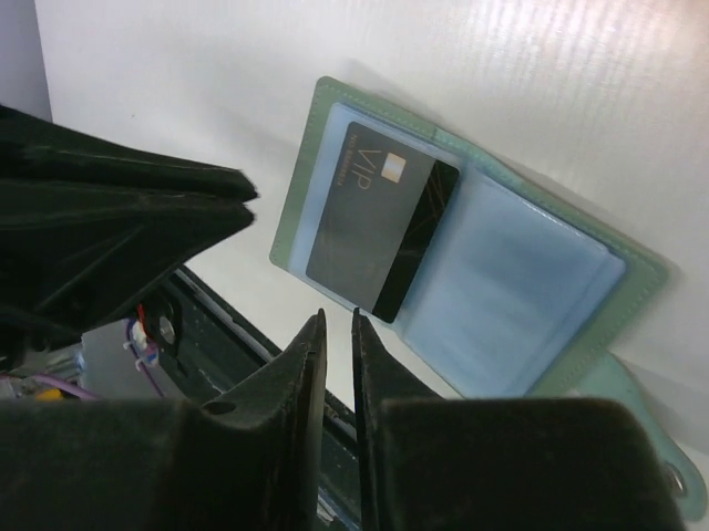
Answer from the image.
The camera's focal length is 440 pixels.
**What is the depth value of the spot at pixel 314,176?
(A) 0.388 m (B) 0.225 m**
B

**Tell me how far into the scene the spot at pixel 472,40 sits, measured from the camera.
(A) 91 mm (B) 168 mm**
B

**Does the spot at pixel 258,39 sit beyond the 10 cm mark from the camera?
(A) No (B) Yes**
B

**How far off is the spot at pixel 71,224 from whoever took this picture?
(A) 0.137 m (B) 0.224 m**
A

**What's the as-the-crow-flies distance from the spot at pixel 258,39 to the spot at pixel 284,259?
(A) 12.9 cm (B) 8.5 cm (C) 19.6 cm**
A

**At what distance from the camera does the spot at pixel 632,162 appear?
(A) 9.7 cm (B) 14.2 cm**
B

